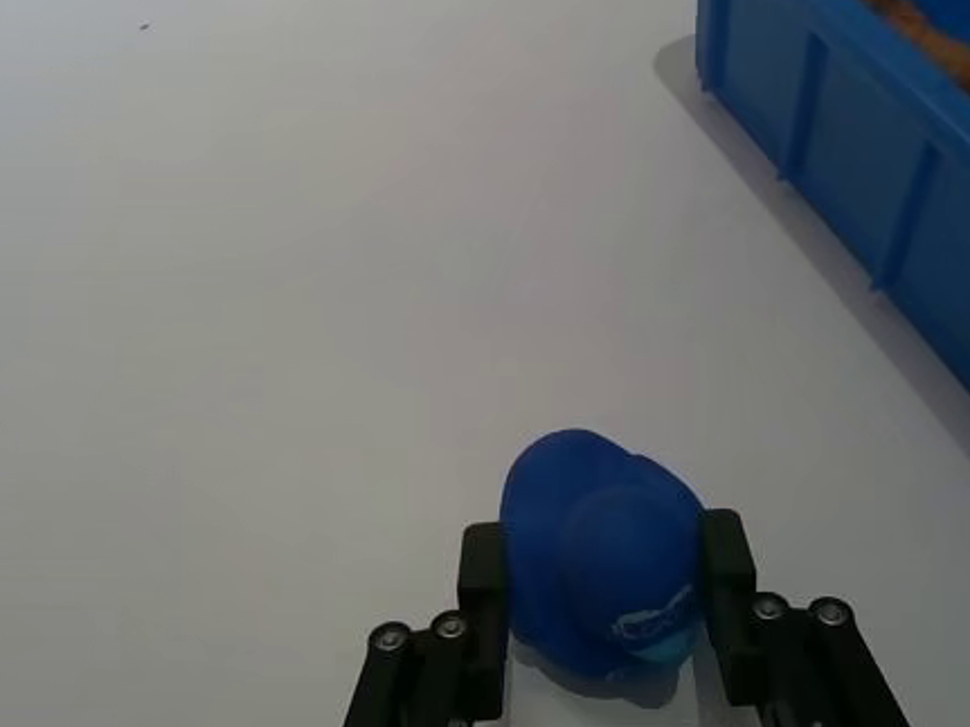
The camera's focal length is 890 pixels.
**Question:** Looking at the picture, what's the actual width of the blue cap seen at (602, 559)? Measure in centimeters. Leave out the unit.
**Answer:** 3.6

**Question:** Depth reading at the blue cap seen at (602, 559)? Measure in centimeters. Leave out the unit.
**Answer:** 14.8

**Question:** Please compute the straight-line distance between the blue cap seen at (602, 559) and the box seen at (890, 210). Measure in centimeters. Leave out the unit.
**Answer:** 11.7

**Question:** How far into the scene is the box seen at (890, 210), counting from the camera? Measure in centimeters. Leave out the unit.
**Answer:** 21.6

